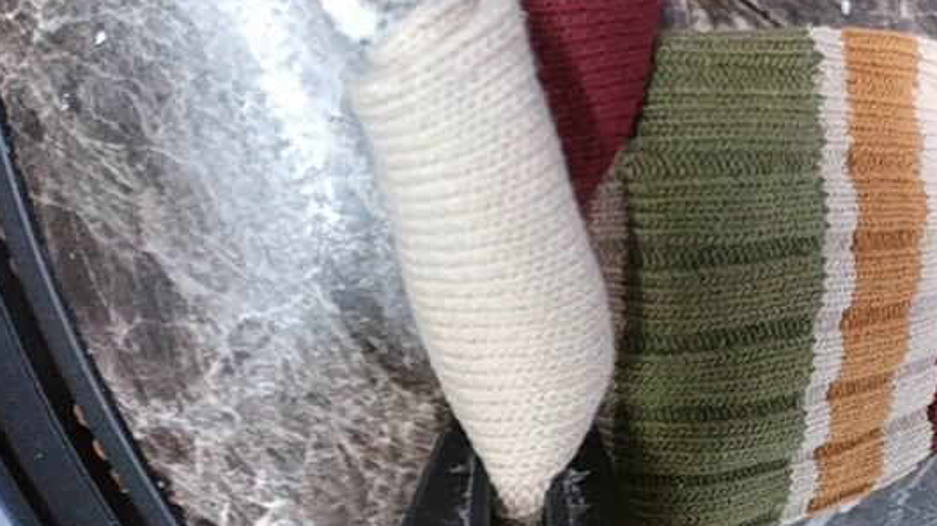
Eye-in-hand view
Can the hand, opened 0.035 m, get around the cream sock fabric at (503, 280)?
yep
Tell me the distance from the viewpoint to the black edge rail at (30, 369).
9.6 cm or so.
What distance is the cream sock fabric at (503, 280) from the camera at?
Maybe 6.2 cm.
